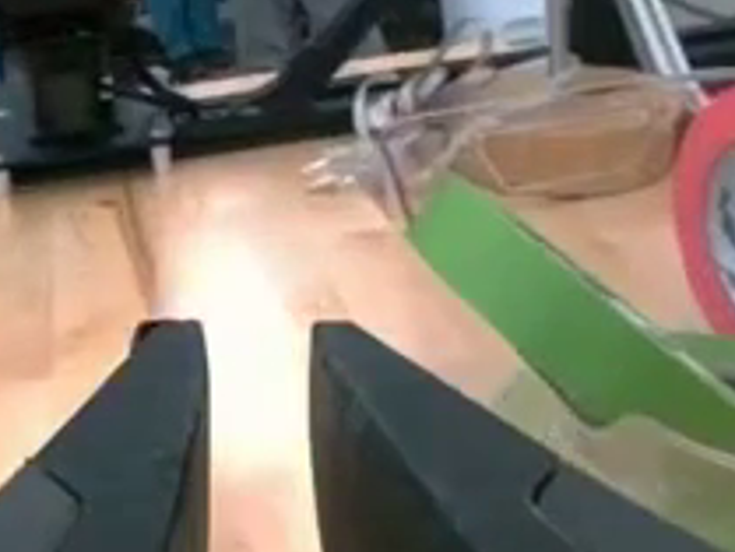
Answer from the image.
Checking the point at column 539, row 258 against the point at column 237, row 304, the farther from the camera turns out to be the point at column 237, row 304.
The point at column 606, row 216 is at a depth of 25.1 inches.
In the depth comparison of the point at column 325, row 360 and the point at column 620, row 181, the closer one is the point at column 325, row 360.
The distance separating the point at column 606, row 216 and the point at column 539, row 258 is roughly 12.4 inches.
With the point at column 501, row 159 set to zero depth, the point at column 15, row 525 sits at -23.9 inches.
